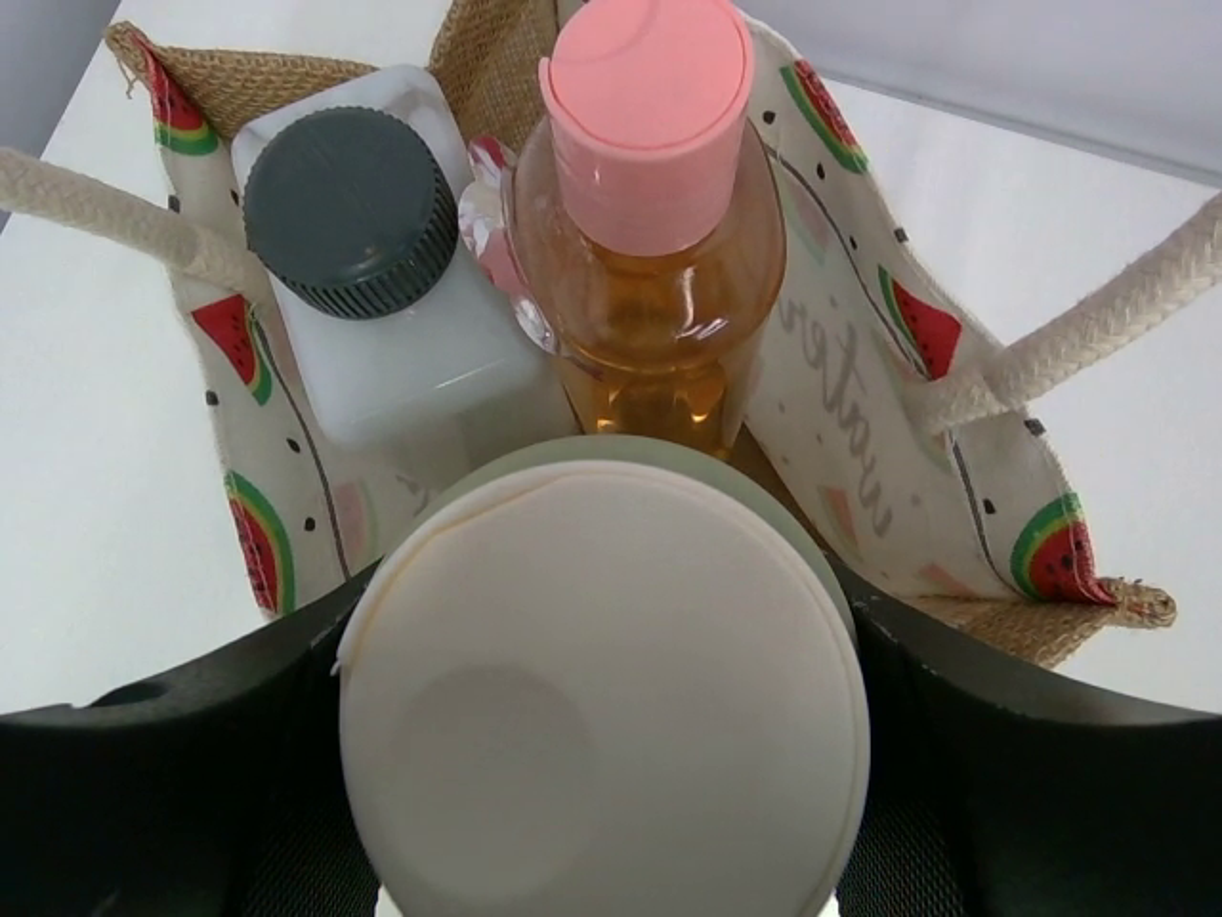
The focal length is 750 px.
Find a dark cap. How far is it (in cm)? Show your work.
Location: (373, 287)
Edges: (276, 135), (430, 289)
Size in the image = sqrt((430 - 276)^2 + (289 - 135)^2) = 218 px
True size ≈ 3.7 cm
Distance = focal length * true size / size in the image = 750 * 3.7 / 218 = 12.7 cm
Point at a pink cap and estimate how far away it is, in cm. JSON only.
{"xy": [650, 230], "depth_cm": 11.0}
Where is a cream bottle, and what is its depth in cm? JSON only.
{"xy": [602, 690], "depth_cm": 8.0}
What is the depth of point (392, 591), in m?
0.082
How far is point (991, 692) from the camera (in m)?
0.072
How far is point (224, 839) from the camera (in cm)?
6.7
